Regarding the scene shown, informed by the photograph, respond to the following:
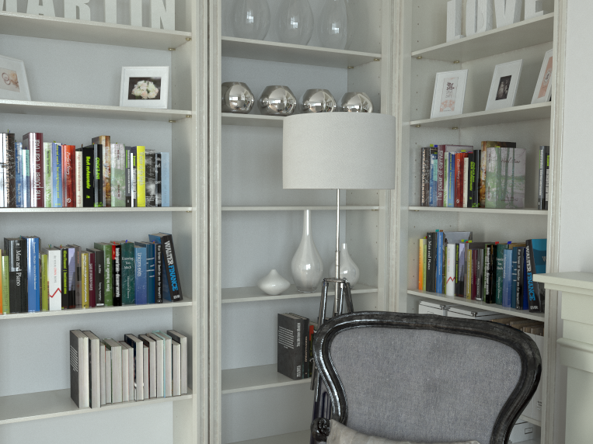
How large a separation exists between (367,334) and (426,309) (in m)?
0.93

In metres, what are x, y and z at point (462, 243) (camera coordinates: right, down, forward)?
(0.76, 0.10, 3.20)

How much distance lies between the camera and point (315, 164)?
8.08 feet

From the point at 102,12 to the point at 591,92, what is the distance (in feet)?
6.64

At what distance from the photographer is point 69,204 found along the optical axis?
272cm

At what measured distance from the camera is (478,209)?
2954 millimetres

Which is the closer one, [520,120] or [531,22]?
[531,22]

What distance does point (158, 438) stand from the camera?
3.24 metres

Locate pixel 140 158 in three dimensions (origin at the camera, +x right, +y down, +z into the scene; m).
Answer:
(-0.65, -0.26, 2.85)

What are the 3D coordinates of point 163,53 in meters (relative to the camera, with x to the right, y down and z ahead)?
(-0.61, -0.78, 3.18)

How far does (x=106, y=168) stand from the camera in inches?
110

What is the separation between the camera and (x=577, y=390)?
7.52 ft

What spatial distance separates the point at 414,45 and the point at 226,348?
174 cm

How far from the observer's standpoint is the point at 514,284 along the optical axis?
2.86 meters

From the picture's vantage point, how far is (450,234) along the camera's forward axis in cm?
327

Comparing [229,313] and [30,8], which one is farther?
[229,313]

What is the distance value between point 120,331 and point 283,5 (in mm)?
1712

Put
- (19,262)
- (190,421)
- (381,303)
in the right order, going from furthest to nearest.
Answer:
(381,303)
(190,421)
(19,262)

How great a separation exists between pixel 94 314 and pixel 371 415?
54.5 inches

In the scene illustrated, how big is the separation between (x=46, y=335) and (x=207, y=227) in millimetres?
863

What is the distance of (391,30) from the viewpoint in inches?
132

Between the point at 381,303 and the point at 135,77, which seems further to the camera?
the point at 381,303

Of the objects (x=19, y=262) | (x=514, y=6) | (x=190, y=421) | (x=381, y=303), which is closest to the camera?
(x=19, y=262)
